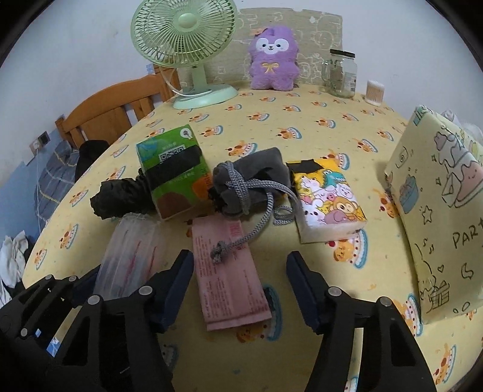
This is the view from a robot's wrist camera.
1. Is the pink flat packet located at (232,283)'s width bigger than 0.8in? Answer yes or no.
Yes.
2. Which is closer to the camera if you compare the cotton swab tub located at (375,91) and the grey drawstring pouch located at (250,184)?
The grey drawstring pouch.
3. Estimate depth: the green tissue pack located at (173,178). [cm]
14.3cm.
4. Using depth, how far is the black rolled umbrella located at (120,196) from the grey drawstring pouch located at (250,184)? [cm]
11.9cm.
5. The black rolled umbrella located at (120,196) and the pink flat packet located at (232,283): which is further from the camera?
The black rolled umbrella.
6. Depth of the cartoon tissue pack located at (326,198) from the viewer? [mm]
125mm.
